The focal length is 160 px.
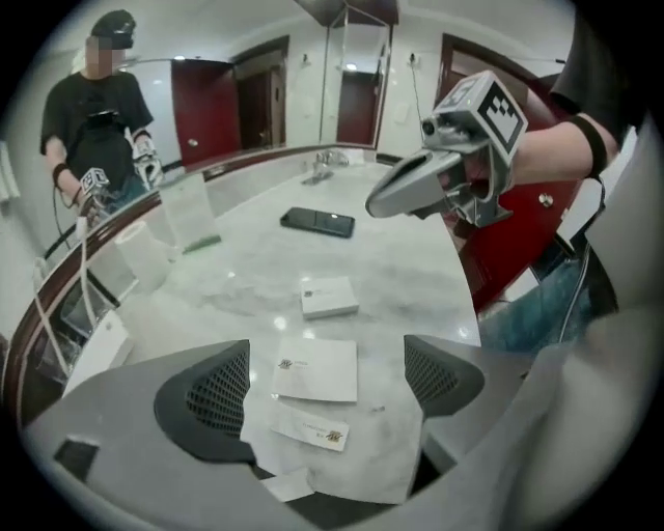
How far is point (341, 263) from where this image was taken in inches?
10.77

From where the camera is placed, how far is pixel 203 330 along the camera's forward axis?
6.49 inches

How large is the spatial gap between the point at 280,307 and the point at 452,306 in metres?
0.272

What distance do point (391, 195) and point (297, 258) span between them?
0.189m

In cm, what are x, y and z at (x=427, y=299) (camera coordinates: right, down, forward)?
(16.1, 5.9, 22.5)

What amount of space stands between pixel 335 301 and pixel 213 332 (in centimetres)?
16.6

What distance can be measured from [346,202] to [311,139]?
3.767 feet

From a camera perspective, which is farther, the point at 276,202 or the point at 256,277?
the point at 276,202

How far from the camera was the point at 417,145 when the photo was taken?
902 mm

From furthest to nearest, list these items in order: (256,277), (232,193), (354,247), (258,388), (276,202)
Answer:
(276,202), (232,193), (354,247), (256,277), (258,388)

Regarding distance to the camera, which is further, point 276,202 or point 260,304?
point 276,202

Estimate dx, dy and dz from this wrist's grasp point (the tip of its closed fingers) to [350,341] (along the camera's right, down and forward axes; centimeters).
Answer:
(1.7, 3.6, 5.5)

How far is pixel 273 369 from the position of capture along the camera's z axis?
14.6 cm

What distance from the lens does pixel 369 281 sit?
247mm

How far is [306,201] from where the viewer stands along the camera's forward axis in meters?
0.457

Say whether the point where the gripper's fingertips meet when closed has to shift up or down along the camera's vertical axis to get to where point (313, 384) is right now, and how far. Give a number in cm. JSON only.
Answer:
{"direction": "down", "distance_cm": 6.6}

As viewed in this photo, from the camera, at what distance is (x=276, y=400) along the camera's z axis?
4.86 inches

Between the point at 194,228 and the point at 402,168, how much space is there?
0.373 m

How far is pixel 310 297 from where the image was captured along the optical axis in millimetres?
201

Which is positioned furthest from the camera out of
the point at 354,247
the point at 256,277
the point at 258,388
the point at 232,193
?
the point at 232,193

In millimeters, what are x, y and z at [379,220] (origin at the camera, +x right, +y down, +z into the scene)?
(138, -114, 404)

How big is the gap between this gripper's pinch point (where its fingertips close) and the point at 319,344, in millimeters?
65

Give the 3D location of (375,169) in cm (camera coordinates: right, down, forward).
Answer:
(32.0, -63.6, 95.3)

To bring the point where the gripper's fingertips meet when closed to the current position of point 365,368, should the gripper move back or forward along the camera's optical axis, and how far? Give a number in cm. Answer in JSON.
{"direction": "forward", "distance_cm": 4.3}

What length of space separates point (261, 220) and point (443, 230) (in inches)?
19.78

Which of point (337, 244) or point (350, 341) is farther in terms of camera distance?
point (337, 244)

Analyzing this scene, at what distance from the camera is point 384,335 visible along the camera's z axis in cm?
18.3
